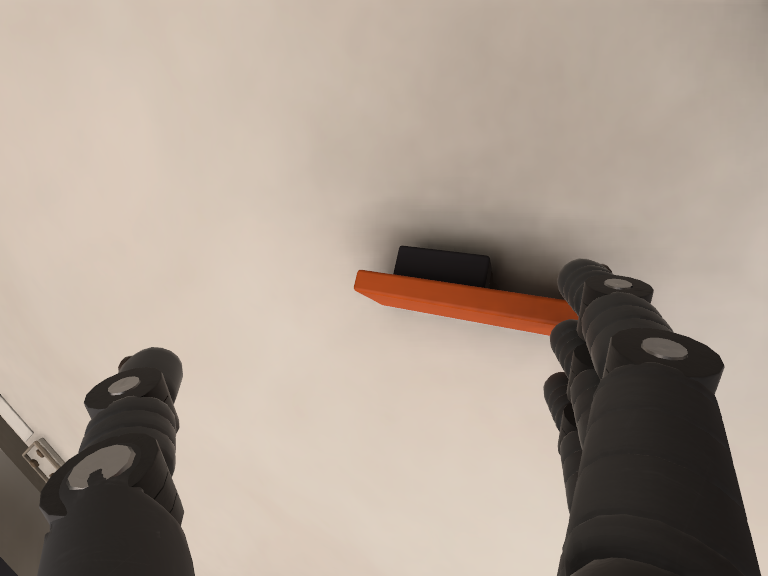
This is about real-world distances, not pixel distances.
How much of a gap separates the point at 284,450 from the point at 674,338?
0.355 m

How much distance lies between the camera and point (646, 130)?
158mm

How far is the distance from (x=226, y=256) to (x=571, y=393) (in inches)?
10.17

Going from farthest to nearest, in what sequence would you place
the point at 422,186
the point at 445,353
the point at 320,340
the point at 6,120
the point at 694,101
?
the point at 6,120
the point at 320,340
the point at 445,353
the point at 422,186
the point at 694,101

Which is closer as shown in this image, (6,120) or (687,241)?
(687,241)

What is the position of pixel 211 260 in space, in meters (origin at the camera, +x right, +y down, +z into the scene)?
(-0.138, -0.022, 0.294)

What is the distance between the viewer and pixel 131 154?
0.930 ft

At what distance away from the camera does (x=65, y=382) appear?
1.622 ft

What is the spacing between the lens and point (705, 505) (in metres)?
0.042

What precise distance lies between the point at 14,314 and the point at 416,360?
54.8 centimetres

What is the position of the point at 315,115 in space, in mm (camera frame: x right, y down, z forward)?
(-40, -101, 214)

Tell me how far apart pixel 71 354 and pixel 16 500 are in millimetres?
816

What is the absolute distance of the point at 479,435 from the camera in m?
0.257

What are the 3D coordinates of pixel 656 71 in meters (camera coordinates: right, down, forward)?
(0.112, -0.089, 0.150)

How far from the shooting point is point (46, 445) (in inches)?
24.08

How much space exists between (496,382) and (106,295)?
0.385 meters

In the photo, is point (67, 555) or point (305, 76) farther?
point (305, 76)

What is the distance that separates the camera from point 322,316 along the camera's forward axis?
0.271 meters

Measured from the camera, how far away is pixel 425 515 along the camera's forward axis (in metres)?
0.312

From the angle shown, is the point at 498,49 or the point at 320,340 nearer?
the point at 498,49

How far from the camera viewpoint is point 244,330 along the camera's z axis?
1.021 ft

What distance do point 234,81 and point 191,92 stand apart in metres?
0.038

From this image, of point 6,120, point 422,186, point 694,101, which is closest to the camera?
point 694,101
